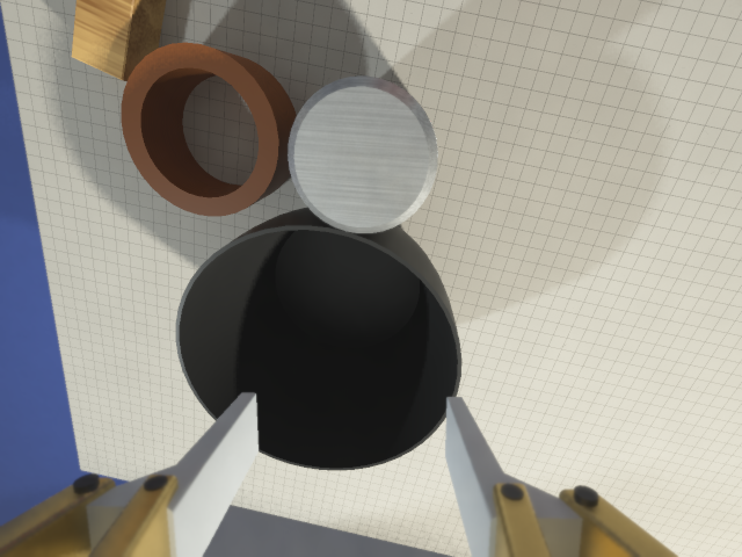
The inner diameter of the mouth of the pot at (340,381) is 15.9 cm.
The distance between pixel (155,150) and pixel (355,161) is 16.7 cm.
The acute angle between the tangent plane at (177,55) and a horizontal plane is 0 degrees.
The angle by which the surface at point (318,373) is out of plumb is 16 degrees.
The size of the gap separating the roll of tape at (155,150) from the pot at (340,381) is 1.6 cm.
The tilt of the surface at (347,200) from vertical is 90 degrees.
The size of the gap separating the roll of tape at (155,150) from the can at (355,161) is 2.7 cm.
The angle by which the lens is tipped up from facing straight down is 24 degrees.
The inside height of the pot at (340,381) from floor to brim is 11.0 cm.
